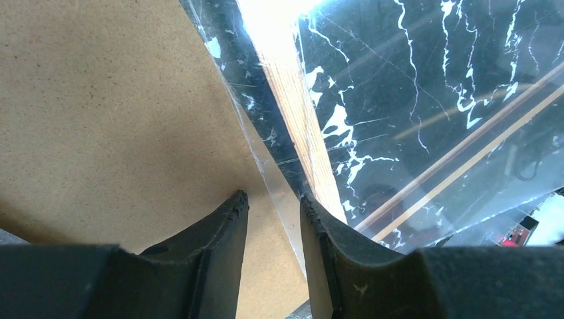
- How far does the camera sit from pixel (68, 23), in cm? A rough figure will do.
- Around 8 cm
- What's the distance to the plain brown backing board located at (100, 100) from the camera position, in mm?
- Around 94 mm
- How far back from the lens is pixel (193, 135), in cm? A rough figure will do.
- Around 12 cm
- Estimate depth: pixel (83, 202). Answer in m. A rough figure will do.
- Around 0.11 m
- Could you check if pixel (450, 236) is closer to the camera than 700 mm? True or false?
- True
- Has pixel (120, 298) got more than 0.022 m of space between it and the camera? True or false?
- True
